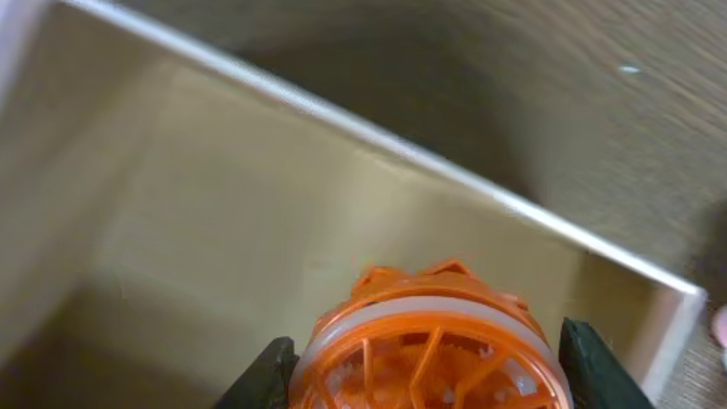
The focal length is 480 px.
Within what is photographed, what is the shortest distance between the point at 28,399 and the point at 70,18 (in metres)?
0.171

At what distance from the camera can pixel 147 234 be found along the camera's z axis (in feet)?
0.732

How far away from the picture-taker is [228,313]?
225 mm

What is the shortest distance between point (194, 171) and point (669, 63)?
0.229 m

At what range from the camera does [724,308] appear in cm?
22.6

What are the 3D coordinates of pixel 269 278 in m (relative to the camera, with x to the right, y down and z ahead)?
(-0.042, 0.034, 0.224)

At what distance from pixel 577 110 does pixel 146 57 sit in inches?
7.84

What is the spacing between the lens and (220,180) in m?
0.221

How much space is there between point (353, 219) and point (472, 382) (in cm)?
15.0

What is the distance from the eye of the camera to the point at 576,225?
0.224m

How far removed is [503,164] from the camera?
22.2cm

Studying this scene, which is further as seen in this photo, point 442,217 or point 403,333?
point 442,217

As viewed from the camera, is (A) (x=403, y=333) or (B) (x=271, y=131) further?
(B) (x=271, y=131)

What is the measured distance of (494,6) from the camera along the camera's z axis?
21.8 centimetres

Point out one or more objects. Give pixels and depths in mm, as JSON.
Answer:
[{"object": "orange wheel-shaped toy", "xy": [428, 374], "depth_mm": 79}]

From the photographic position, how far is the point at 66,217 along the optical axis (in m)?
0.223

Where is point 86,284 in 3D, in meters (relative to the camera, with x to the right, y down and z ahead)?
(-0.123, 0.036, 0.225)

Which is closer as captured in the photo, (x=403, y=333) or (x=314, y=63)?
(x=403, y=333)
